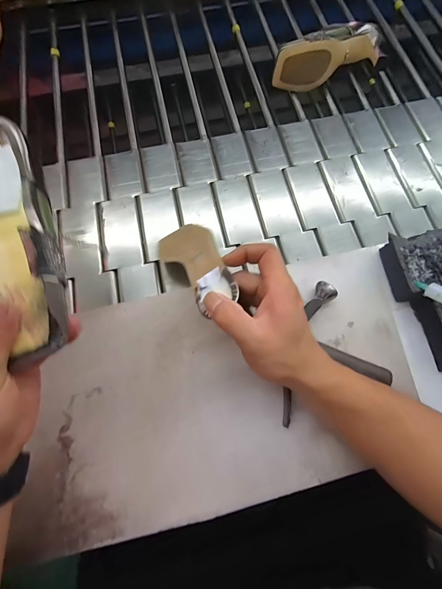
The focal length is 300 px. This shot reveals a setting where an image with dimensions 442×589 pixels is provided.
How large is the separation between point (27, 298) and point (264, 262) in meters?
0.20

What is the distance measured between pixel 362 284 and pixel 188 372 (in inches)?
9.74

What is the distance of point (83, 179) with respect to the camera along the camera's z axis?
0.51 metres

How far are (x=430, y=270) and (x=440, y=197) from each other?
0.728 ft

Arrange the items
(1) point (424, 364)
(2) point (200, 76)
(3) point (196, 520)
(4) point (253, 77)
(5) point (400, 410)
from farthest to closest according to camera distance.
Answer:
(2) point (200, 76) > (4) point (253, 77) > (1) point (424, 364) > (3) point (196, 520) > (5) point (400, 410)

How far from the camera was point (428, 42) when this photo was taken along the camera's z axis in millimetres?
635

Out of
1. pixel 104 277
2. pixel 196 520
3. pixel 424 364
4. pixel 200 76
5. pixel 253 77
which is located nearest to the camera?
pixel 196 520

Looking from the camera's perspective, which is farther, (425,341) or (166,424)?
(425,341)

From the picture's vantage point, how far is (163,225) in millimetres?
481

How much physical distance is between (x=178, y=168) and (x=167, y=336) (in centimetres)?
30.7

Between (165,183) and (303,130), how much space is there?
0.27m

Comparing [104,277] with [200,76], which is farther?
[200,76]

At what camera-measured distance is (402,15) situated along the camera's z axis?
676mm

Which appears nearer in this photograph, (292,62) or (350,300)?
(350,300)

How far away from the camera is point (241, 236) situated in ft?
1.56

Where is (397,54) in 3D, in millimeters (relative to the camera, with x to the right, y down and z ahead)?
(374, -510, 633)

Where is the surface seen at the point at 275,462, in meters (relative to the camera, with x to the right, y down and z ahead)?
(0.060, 0.186, 0.329)

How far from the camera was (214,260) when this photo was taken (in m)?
0.33

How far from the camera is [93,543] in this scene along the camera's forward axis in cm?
29.9

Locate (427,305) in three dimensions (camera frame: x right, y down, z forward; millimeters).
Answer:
(244, 12, 352)

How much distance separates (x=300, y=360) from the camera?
0.858 ft

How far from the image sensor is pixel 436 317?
347 millimetres

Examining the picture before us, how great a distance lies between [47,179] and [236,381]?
0.46 m
